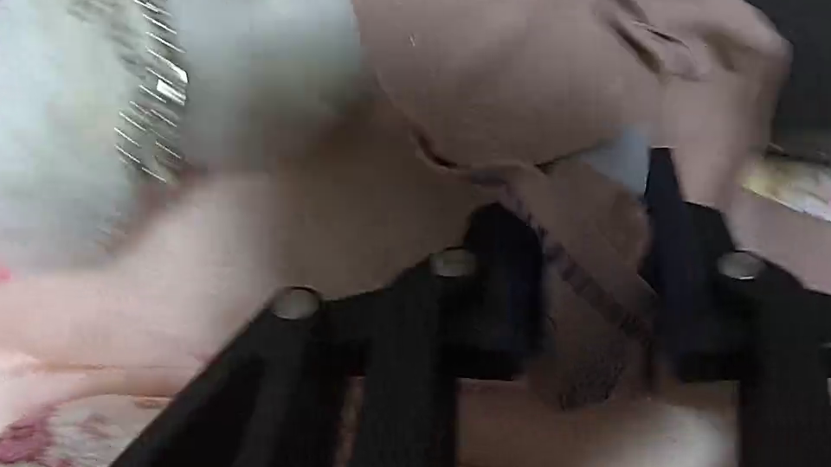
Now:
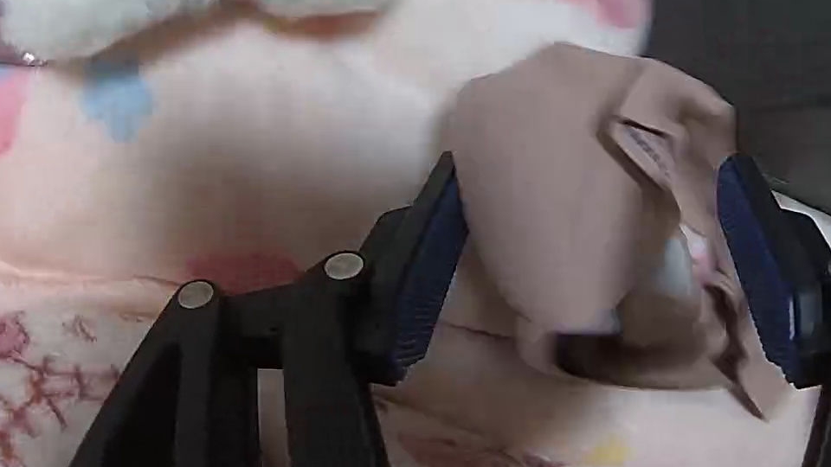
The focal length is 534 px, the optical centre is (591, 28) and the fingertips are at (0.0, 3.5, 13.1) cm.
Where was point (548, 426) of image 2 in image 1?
[607, 460]
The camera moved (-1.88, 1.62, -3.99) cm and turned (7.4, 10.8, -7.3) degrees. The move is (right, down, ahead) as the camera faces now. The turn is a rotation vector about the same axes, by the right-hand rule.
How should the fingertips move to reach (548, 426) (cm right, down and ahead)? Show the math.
Match in image 1: (607, 460)
Lens distortion: too large to triangulate
Estimated depth ≈ 13.4 cm
Right of the camera ≈ -1.4 cm
Down from the camera ≈ 12.6 cm
Offset = (right, down, depth) - fingertips = (-1.4, 12.6, 13.4) - (0.0, 3.5, 13.1) = (-1.4, 9.1, 0.3) cm
Is that point where the fingertips would close? no
